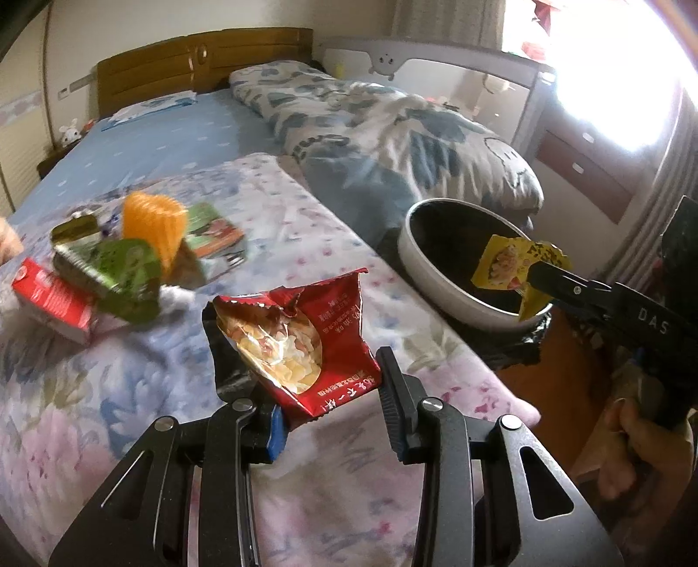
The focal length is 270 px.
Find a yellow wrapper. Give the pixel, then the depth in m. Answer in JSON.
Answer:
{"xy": [506, 266], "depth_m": 0.162}

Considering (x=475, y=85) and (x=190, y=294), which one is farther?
(x=475, y=85)

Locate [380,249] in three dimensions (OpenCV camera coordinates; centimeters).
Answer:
(5.2, -4.4, 31.3)

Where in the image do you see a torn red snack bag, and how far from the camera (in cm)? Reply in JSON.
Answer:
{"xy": [296, 340], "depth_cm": 10.4}

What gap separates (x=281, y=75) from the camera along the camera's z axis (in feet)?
4.510

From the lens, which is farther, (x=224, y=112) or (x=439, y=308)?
(x=224, y=112)

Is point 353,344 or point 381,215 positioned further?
point 381,215

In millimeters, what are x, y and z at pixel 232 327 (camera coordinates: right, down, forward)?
(-38, 15, 94)

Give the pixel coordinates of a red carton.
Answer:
[52,300]

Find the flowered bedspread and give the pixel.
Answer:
(109, 392)

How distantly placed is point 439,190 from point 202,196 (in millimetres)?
363

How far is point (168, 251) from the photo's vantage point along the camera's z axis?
0.188 m

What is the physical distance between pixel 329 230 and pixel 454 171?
0.292 metres

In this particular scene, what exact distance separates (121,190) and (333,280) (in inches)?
25.06

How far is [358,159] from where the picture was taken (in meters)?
0.392

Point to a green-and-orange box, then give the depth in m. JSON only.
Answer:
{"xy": [214, 230], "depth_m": 0.220}

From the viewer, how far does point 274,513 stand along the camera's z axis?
106mm

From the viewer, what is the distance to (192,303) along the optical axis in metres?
0.200

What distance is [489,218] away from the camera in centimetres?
33.2

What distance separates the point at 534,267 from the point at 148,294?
26.9 centimetres

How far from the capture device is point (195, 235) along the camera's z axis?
0.214 m

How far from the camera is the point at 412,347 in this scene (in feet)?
0.630

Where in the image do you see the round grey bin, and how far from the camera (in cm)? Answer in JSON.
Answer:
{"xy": [436, 279], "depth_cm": 22.7}
